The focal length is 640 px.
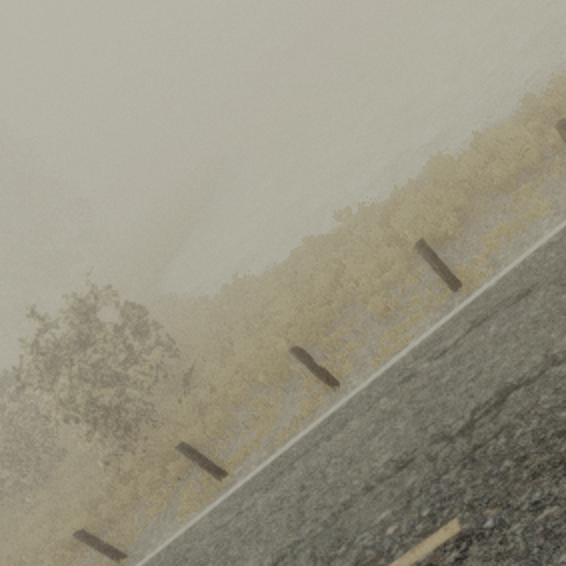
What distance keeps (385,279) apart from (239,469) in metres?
4.24

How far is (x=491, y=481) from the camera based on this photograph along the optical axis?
5.91 metres

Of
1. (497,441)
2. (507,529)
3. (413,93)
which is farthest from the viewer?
(413,93)

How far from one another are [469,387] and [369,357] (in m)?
3.07

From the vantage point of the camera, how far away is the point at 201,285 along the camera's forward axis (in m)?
24.6

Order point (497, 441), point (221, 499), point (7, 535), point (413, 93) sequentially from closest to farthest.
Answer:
1. point (497, 441)
2. point (221, 499)
3. point (7, 535)
4. point (413, 93)

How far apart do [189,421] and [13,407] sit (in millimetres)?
7936

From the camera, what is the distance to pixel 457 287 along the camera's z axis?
9594 millimetres

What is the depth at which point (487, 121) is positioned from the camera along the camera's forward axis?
48.5 feet

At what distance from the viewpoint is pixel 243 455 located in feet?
36.2

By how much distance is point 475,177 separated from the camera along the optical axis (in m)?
11.5

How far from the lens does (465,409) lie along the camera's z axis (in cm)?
704

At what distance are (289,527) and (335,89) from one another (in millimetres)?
30657

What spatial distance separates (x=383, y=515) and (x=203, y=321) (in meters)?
12.6

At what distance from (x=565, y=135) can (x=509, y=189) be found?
7.04 ft

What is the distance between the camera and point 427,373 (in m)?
8.26

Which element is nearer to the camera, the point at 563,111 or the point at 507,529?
the point at 507,529

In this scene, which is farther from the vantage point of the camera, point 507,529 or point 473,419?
point 473,419

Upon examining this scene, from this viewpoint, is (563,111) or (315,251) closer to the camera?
(563,111)

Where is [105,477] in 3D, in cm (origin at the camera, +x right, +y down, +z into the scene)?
(-387, 439, 1468)
